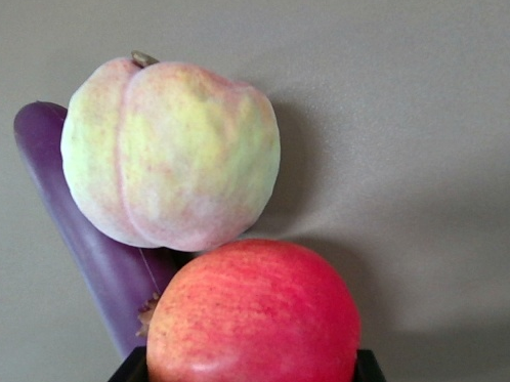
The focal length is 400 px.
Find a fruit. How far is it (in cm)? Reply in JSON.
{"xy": [254, 330], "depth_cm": 12.2}
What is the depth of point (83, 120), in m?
0.128
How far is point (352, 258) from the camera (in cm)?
17.1
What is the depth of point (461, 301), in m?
0.158
